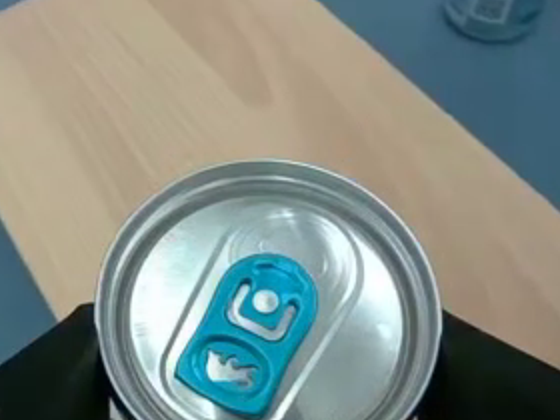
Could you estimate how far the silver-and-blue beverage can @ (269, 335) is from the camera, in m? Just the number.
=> 0.096
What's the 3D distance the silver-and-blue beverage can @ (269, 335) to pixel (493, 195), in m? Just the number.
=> 0.213
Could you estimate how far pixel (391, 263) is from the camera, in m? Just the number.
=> 0.104
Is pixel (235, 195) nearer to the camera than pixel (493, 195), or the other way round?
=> pixel (235, 195)
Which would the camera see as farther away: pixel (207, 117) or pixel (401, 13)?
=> pixel (401, 13)
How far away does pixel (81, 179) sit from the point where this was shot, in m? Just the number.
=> 0.288
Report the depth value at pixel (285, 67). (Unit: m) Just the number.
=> 0.326
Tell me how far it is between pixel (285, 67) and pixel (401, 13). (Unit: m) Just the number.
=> 0.121
